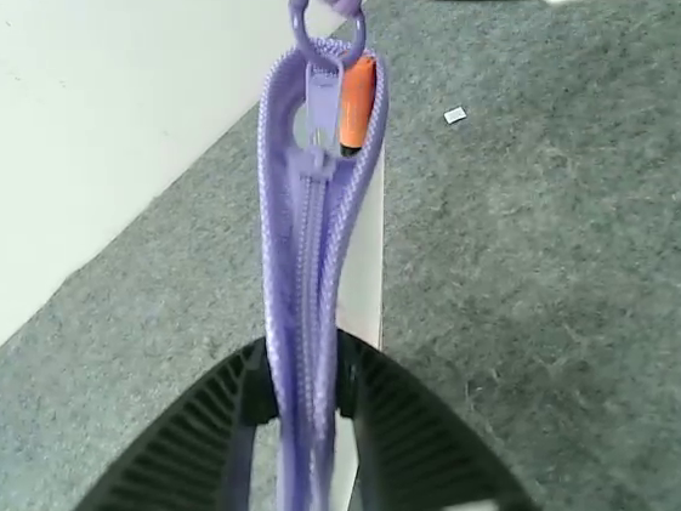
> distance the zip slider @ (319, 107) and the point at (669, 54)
about 27.5 centimeters
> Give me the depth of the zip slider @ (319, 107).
about 13.3 centimeters
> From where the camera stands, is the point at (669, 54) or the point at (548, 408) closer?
the point at (548, 408)
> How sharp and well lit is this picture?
The scene is brightly lit but the image looks somewhat soft and grainy, with the black gripper fingers blurred.
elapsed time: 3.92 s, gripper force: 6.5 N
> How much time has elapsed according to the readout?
The elapsed time is 3.92 s.
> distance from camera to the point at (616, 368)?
about 25.9 centimeters
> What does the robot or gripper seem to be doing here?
It seems to be holding or handling a purple zippered pouch with its black fingers.
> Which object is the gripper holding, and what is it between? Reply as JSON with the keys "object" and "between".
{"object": "purple zippered pouch", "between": "the black gripper fingers"}
